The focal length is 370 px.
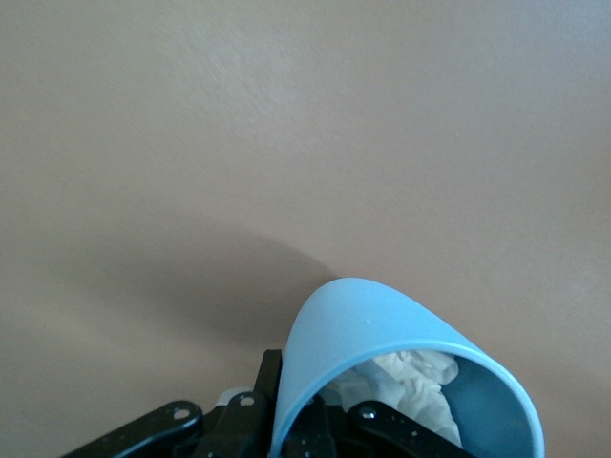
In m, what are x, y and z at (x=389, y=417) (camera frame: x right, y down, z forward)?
(0.024, 0.053, 0.107)

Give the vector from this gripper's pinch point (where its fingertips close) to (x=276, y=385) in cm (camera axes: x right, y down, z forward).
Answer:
(-0.1, -0.8, -3.2)

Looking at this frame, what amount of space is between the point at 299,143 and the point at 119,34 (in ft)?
0.357

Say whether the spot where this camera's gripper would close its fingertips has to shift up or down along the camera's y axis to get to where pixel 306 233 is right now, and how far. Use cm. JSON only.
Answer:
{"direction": "up", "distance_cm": 6.2}

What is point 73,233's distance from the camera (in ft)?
0.664

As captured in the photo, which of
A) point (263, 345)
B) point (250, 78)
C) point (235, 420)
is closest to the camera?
point (235, 420)

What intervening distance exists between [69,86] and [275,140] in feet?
0.364

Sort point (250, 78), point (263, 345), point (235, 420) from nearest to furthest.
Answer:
1. point (235, 420)
2. point (250, 78)
3. point (263, 345)

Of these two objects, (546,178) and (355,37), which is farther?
(546,178)

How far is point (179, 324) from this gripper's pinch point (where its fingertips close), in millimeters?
83

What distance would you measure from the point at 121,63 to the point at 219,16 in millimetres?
57

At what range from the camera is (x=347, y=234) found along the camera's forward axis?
0.219 meters

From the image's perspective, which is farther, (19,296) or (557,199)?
(557,199)

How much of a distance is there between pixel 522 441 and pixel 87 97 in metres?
0.247

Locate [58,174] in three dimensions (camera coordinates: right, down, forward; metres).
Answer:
(-0.135, -0.032, 0.197)

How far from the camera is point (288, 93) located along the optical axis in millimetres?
205

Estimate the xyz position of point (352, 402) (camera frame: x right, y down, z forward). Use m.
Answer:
(0.016, 0.062, 0.135)

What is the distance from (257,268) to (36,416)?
6.10 inches

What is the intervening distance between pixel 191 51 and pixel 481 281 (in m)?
0.217

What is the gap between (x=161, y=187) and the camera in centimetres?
20.4

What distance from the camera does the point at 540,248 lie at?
23.3cm

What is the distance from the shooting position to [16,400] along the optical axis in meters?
0.212

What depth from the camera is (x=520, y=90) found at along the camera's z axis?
0.218 m

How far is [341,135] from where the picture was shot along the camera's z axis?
8.31 inches

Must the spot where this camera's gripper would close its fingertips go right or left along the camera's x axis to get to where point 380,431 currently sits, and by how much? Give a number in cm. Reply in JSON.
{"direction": "right", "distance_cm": 3.0}

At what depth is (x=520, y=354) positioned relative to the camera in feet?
0.792

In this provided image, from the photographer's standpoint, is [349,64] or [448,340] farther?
[349,64]
